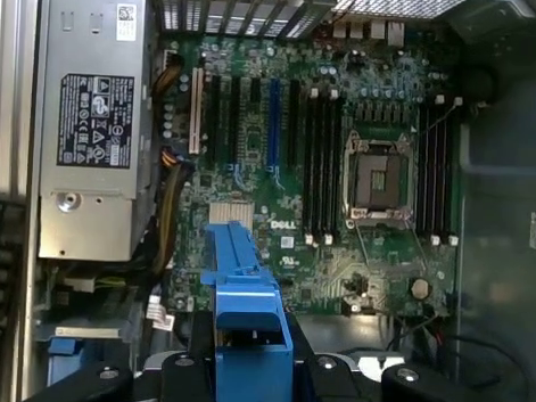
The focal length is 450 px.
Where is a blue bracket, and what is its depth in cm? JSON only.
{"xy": [253, 350], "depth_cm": 10.3}
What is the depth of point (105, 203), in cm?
31.1
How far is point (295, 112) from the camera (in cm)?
46.3
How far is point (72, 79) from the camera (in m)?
0.31
